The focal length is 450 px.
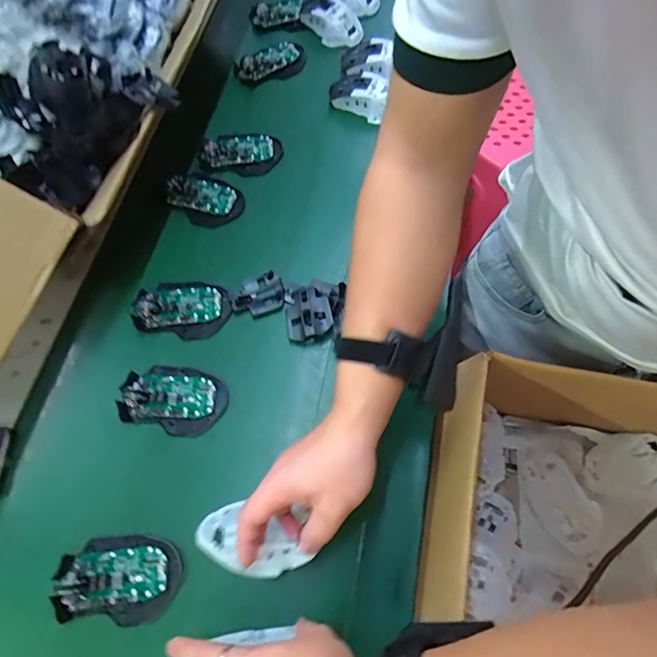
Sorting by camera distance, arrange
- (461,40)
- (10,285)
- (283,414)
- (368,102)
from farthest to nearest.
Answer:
(368,102), (283,414), (10,285), (461,40)

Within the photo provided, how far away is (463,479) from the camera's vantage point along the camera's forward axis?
411mm

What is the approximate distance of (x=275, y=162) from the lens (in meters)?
0.628

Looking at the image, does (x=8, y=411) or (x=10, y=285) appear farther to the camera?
(x=8, y=411)

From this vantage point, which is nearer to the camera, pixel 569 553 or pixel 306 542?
pixel 306 542

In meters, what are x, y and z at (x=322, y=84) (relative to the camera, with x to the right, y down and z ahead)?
(-0.008, -0.372, 0.686)

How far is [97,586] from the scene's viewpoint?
1.381 ft

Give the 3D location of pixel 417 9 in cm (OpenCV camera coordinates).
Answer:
(5.3, -19.0, 26.8)

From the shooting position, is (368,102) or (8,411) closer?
(8,411)

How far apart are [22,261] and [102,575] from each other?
0.981ft

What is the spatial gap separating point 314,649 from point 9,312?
367 mm

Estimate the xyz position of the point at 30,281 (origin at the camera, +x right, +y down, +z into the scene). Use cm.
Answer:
(-26.4, -4.2, 39.7)

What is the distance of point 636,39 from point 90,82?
0.525 m

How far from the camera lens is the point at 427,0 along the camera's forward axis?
0.259 metres

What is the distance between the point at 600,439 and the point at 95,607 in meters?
0.607

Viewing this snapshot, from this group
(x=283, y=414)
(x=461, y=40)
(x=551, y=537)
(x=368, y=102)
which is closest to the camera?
(x=461, y=40)

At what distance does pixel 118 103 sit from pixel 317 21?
38.2 cm

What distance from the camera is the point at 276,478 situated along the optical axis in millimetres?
362

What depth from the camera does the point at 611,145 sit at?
0.252 metres

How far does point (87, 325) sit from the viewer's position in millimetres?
542

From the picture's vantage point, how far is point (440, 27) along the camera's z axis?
26.4 cm

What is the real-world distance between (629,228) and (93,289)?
0.580m

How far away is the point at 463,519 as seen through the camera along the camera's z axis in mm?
395
